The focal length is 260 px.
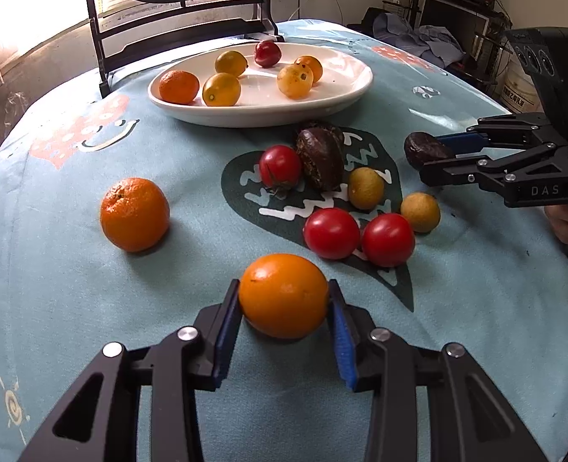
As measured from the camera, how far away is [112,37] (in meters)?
0.613

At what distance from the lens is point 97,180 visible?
0.576 ft

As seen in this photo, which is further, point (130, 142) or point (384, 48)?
point (384, 48)

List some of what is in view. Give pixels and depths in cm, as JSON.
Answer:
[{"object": "tangerine", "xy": [135, 214], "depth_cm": 12.5}, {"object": "white plate", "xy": [262, 115], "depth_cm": 17.7}]

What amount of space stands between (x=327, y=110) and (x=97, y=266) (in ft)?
0.681

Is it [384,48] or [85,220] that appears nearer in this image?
[85,220]

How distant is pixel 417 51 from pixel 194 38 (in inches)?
37.46

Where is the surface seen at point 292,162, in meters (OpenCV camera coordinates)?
(0.006, -0.044, 0.162)

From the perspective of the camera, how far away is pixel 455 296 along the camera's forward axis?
0.129 metres

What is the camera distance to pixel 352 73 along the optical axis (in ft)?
0.873

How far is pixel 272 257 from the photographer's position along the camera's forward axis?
0.369ft

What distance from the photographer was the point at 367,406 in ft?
0.317

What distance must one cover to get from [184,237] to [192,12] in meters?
1.106

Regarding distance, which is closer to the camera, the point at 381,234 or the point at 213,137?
the point at 381,234

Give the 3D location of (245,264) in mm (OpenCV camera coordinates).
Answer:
(-21, 19, 142)

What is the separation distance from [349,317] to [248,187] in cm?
12.2

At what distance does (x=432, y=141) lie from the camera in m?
0.165

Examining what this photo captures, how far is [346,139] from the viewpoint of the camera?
21.2 cm
